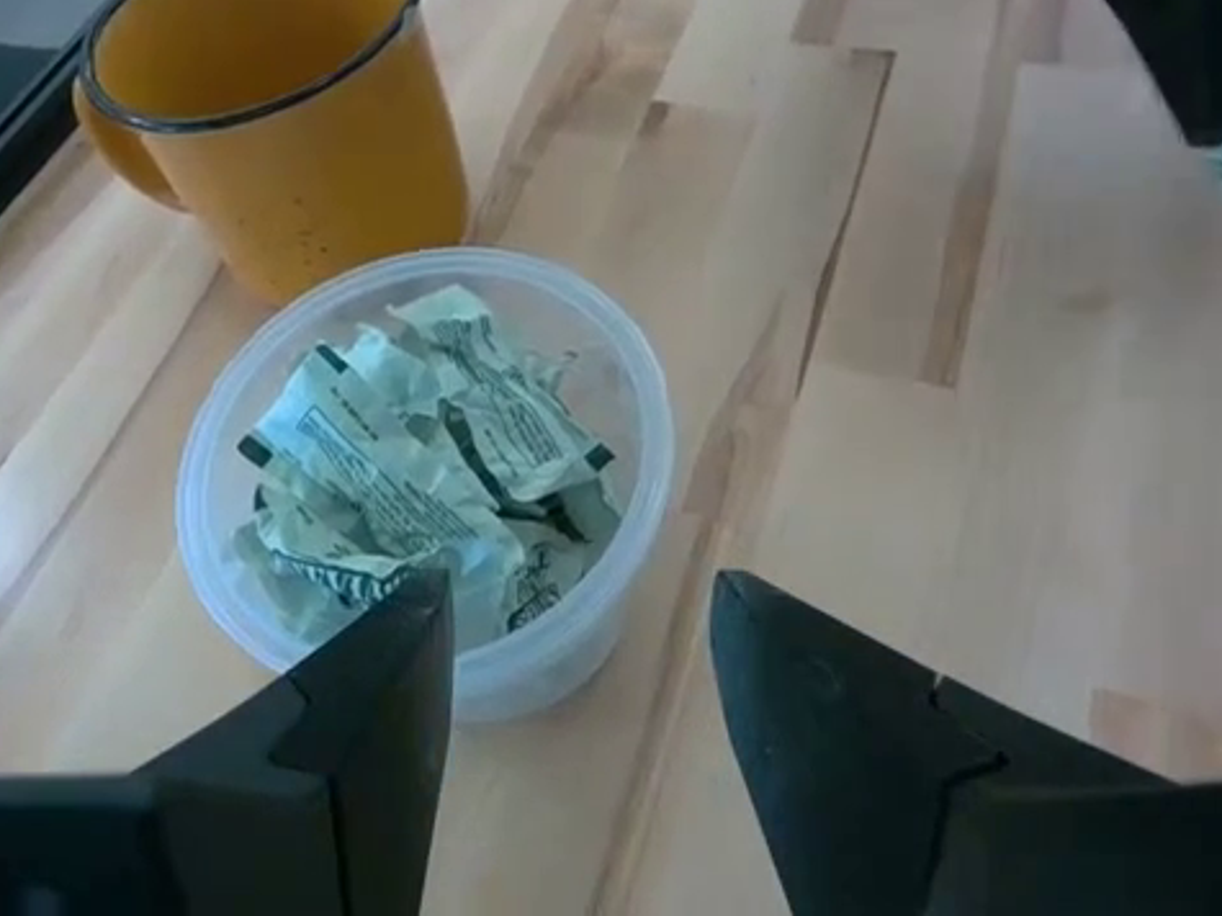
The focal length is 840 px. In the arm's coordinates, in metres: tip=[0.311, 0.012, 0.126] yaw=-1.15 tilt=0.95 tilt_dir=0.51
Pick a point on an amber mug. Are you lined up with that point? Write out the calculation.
Amber mug: at (299, 194)
Spot straight below the gripper: (611, 805)
Offset right in the image: about -0.081 m
Offset up in the image: about 0.166 m
Image right, in the arm's axes = (cos(yaw), sin(yaw)) = (cos(-1.15), sin(-1.15)) = (0.408, -0.913)
Image up, in the arm's axes = (-sin(yaw), cos(yaw)) = (0.913, 0.408)
Move = offset right * image right + offset up * image up = -0.081 * (0.408, -0.913) + 0.166 * (0.913, 0.408) = (0.119, 0.142) m
Goal = tip + move = (0.311, 0.012) + (0.119, 0.142) = (0.430, 0.154) m
Length of the move = sqrt(0.119^2 + 0.142^2) = 0.185 m
Lined up (within 0.02 m)? 0.185 >= 0.02, so no
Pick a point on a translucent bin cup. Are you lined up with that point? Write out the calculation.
Translucent bin cup: at (562, 315)
Spot straight below the gripper: (611, 805)
Offset right in the image: about -0.002 m
Offset up in the image: about 0.085 m
Image right, in the arm's axes = (cos(yaw), sin(yaw)) = (cos(-1.15), sin(-1.15)) = (0.408, -0.913)
Image up, in the arm's axes = (-sin(yaw), cos(yaw)) = (0.913, 0.408)
Move = offset right * image right + offset up * image up = -0.002 * (0.408, -0.913) + 0.085 * (0.913, 0.408) = (0.077, 0.037) m
Goal = tip + move = (0.311, 0.012) + (0.077, 0.037) = (0.388, 0.049) m
Length of the move = sqrt(0.077^2 + 0.037^2) = 0.085 m
Lined up (within 0.02 m)? 0.085 >= 0.02, so no
